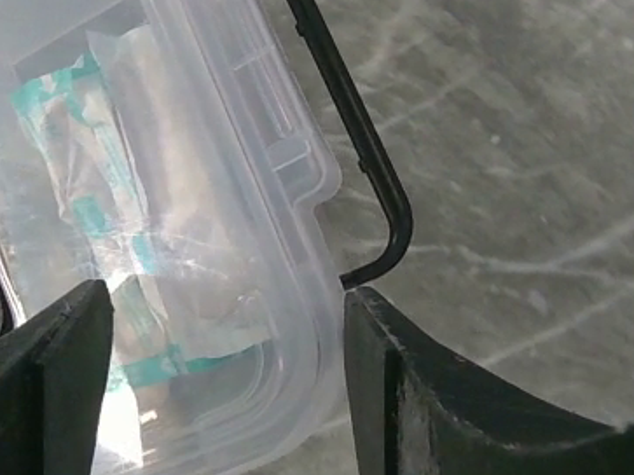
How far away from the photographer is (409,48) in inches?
10.81

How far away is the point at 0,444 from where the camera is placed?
79 millimetres

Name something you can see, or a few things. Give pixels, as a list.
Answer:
- black wire latch [367, 142]

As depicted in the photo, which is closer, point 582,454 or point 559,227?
point 582,454

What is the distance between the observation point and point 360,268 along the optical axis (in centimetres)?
27.3

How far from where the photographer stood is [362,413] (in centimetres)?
12.6

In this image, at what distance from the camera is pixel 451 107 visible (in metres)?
0.27

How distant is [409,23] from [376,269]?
9.9cm

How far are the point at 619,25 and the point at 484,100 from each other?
0.05m

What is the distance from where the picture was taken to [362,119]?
27.2 cm

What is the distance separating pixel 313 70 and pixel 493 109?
0.07m

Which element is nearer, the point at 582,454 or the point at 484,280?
the point at 582,454

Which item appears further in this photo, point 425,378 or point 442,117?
point 442,117

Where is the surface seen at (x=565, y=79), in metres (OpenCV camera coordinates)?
(0.092, -0.059, 0.262)

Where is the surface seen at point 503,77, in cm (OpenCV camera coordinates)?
(7.1, -6.1, 26.7)

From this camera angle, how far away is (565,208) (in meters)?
0.26

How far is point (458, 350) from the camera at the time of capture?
0.870ft

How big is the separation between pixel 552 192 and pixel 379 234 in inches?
2.57
